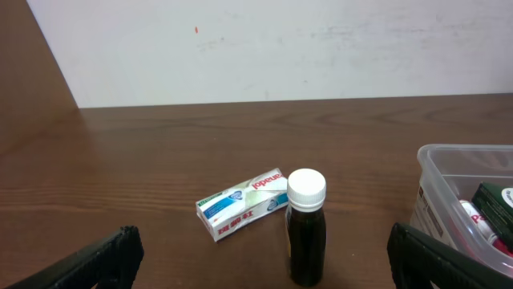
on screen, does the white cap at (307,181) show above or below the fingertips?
The white cap at (307,181) appears above the fingertips in the photo.
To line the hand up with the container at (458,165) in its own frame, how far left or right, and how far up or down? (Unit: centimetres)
Shift 19.3 cm right and 5.5 cm down.
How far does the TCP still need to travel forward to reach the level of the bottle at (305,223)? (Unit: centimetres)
Around 8.2 cm to go.
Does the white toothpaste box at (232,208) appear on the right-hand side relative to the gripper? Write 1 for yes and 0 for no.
0
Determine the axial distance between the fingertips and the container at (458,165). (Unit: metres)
0.143 m in the pointing direction.
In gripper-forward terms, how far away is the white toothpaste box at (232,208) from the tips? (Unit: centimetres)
15.7 cm from the fingertips.
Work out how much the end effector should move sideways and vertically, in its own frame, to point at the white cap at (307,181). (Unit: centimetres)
You'd move 3.8 cm right and 4.0 cm down.
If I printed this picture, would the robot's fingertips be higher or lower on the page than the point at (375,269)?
The robot's fingertips are higher in the picture.
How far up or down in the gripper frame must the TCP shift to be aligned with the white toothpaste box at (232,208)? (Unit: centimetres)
Move the gripper 11.7 cm down.
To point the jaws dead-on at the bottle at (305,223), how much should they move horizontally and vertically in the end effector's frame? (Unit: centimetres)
It's 3.7 cm right and 7.0 cm down in the gripper's frame.
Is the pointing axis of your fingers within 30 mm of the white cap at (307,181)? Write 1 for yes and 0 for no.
0
